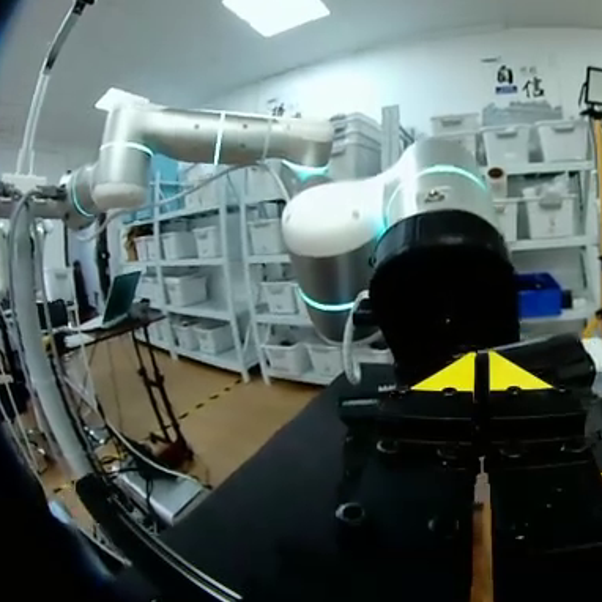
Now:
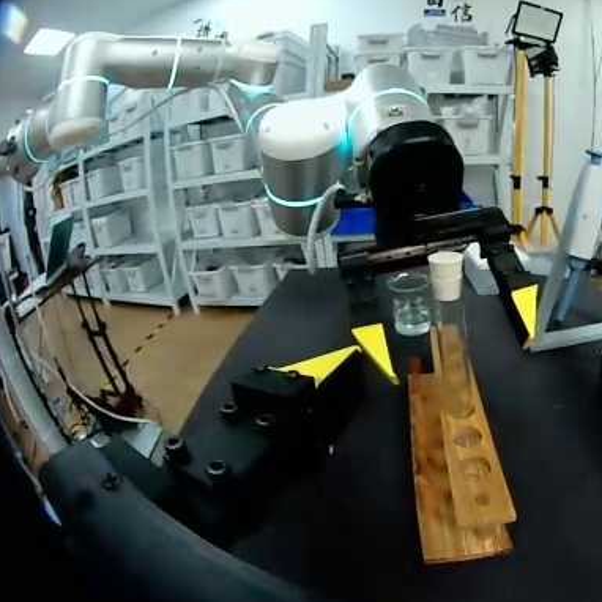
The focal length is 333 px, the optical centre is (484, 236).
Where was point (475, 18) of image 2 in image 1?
[546, 91]
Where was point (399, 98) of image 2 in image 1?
[443, 178]
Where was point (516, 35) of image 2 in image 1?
[589, 104]
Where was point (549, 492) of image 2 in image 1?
out of view
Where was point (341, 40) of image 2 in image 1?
[415, 122]
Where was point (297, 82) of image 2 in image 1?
[371, 166]
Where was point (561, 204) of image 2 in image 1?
out of view
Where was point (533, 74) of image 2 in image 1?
out of view
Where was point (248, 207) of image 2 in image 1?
hidden
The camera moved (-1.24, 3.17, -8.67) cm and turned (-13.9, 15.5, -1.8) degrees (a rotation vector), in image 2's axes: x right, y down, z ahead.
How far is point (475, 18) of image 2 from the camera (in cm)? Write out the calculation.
Same point in image 1: (546, 91)
Lens distortion: too large to triangulate
Depth by eye ≈ 211.7 cm
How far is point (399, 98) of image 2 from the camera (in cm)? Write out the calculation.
Same point in image 1: (443, 178)
Lens distortion: too large to triangulate
Depth by eye ≈ 31.8 cm
